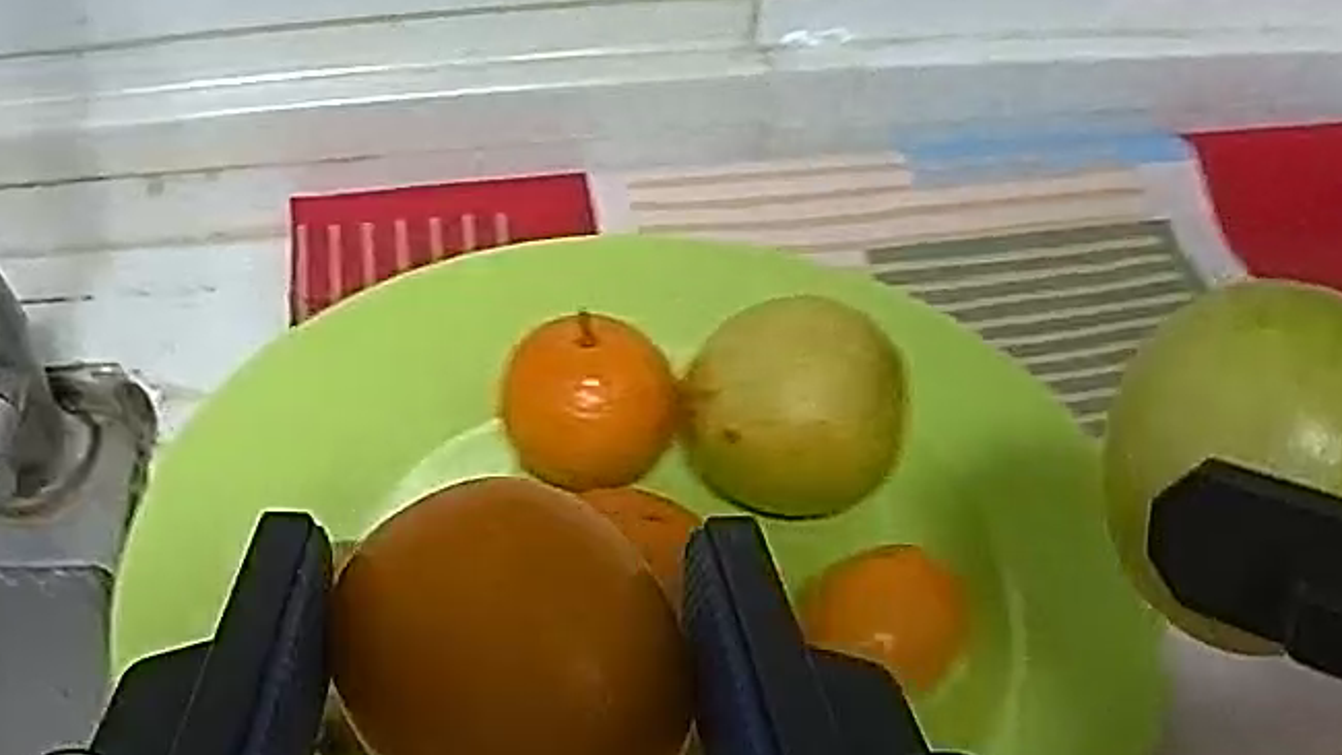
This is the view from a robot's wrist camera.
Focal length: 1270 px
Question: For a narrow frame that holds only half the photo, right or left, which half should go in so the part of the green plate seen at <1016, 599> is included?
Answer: right

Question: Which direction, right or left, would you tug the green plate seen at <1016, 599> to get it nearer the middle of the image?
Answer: left

